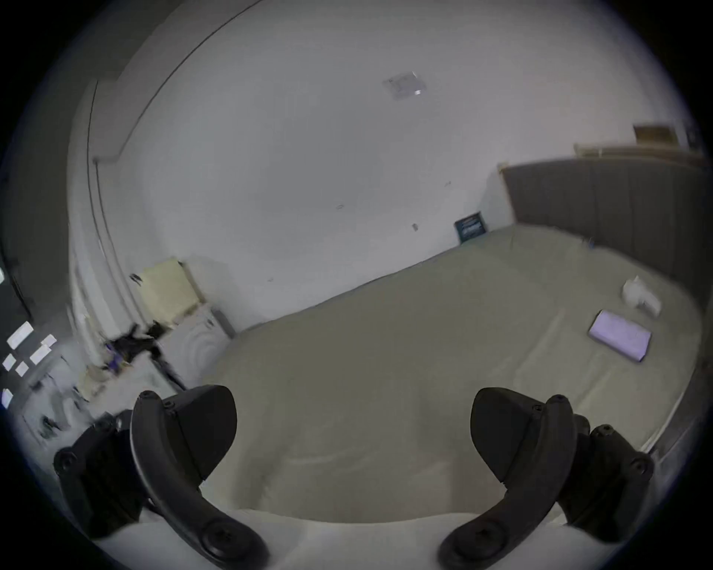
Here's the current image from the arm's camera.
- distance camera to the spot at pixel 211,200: 120.8cm.
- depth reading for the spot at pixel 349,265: 124.9cm.
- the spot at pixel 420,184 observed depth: 103.0cm.
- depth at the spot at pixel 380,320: 76.0cm.
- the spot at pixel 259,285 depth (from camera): 139.7cm.
